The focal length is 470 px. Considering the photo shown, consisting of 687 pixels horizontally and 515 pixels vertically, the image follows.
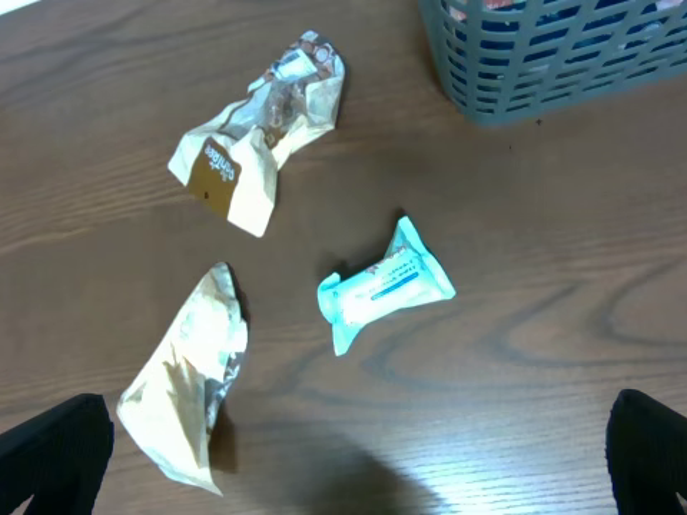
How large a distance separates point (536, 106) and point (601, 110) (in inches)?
2.99

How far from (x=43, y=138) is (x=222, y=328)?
0.364 metres

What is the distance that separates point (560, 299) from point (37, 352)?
559mm

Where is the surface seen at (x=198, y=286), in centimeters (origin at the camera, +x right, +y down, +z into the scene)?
(-14.6, 3.0, 46.3)

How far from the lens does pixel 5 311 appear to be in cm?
53.5

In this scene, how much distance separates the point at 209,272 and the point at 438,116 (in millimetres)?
287

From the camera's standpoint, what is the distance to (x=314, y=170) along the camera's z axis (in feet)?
1.635

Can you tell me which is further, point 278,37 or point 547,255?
point 278,37

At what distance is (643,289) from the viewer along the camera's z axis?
42.1cm

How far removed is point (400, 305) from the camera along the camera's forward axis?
1.396 feet

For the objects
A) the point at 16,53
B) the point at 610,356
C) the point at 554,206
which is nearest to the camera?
the point at 610,356

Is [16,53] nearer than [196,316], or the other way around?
[196,316]

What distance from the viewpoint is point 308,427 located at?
44.8cm

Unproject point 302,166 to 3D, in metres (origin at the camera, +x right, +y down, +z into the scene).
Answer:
(-0.044, -0.098, 0.502)

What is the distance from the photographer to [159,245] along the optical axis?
51.4 centimetres

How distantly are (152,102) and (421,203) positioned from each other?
1.138 ft

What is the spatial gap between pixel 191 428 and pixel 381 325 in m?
0.200

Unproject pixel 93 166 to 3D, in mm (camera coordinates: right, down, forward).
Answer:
(-302, -110, 550)

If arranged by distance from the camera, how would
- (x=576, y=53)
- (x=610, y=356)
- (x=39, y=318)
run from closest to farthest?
(x=576, y=53), (x=610, y=356), (x=39, y=318)

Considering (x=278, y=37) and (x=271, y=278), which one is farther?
(x=278, y=37)

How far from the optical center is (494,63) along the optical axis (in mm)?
338

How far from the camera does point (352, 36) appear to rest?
0.522 metres

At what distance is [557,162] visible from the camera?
455 mm
